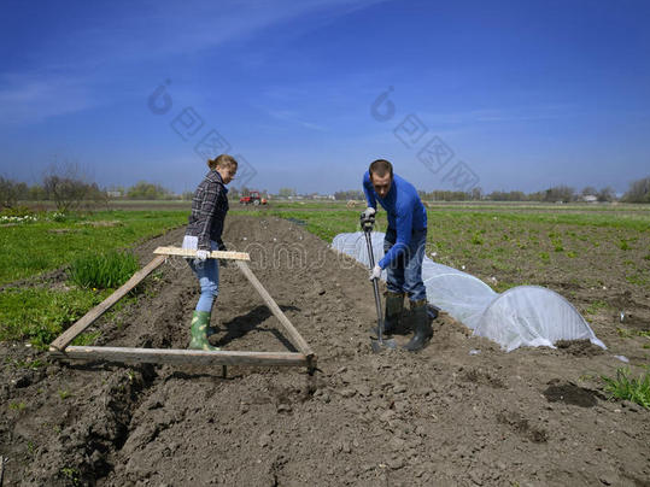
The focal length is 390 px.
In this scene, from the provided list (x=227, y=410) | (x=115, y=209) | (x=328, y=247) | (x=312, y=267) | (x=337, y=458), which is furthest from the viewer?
(x=115, y=209)

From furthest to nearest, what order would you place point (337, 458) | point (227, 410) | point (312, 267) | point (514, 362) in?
point (312, 267) > point (514, 362) > point (227, 410) > point (337, 458)

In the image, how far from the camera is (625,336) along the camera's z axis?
4942mm

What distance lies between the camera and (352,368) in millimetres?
3739

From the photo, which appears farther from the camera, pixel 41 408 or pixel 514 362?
pixel 514 362

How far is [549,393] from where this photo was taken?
332cm

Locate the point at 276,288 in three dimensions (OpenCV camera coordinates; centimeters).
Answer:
(-86, 80, 694)

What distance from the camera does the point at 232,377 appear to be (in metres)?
3.54

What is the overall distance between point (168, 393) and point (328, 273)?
5239 mm

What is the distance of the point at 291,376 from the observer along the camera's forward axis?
11.6ft

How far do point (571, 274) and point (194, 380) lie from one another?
26.9ft

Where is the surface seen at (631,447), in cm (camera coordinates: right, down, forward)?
(198, 133, 264)

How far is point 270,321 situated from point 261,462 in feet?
8.94

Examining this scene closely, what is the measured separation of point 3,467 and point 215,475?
1.27 meters

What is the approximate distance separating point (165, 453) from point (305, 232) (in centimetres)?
1387

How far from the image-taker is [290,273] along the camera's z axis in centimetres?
830

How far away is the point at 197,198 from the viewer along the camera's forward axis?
380 centimetres

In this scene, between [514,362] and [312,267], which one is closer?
[514,362]

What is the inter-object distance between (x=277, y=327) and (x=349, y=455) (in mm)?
2529

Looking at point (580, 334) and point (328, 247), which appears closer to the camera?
point (580, 334)

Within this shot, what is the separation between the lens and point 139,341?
159 inches

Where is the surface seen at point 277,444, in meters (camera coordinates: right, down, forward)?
(-0.32, 1.35, 2.65)

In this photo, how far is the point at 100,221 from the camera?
20737 mm
